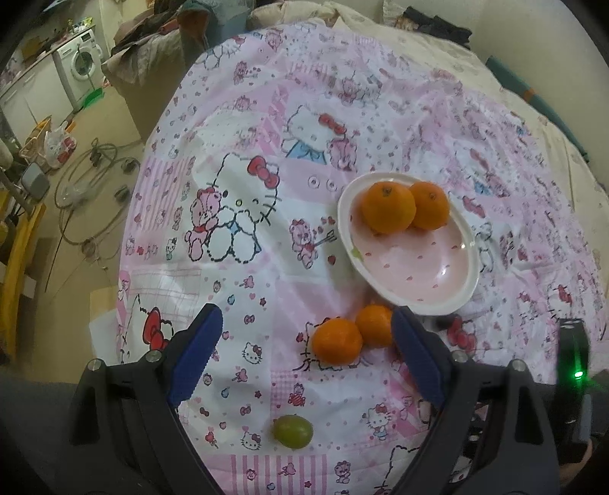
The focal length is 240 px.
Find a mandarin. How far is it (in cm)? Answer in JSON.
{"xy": [388, 206], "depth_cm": 23.3}
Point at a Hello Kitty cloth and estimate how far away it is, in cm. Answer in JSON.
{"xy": [282, 114], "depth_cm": 31.7}
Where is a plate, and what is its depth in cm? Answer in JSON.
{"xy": [428, 272], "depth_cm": 25.3}
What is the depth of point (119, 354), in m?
0.182
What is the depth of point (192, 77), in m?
0.268
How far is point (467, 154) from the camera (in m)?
0.366
